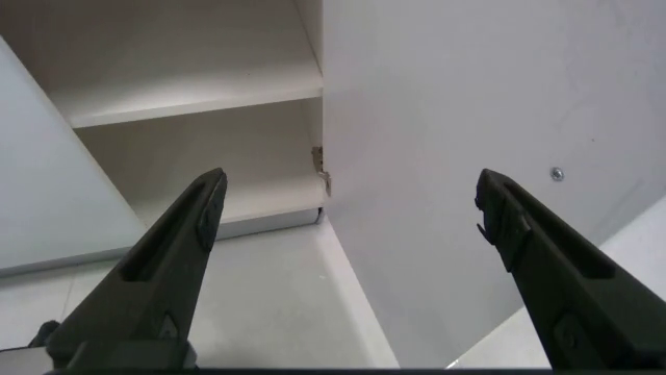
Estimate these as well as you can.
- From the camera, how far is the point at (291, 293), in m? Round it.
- 0.72 meters
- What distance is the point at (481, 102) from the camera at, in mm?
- 221 millimeters
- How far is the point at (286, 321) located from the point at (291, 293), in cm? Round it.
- 6 centimeters
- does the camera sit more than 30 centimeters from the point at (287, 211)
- yes
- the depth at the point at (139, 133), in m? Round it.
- 0.83 meters
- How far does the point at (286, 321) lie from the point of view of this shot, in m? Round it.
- 0.69 meters
